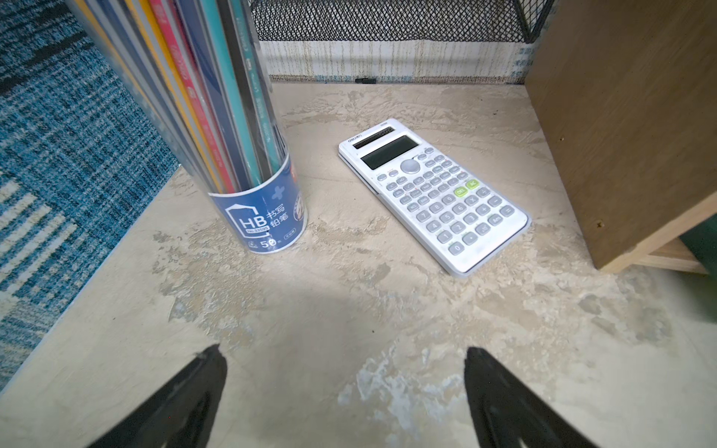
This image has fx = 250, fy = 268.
**Question:** The spot at pixel (196, 141) or the spot at pixel (306, 47): which one is farther away from the camera?
**Answer:** the spot at pixel (306, 47)

**Question:** What depth does the camera see the spot at pixel (450, 106) at, in cm? Roughly is fine.
**Answer:** 32 cm

**Question:** Quick one: the spot at pixel (494, 55) nearer the lens than the spot at pixel (266, 190)? (Y/N)
**Answer:** N

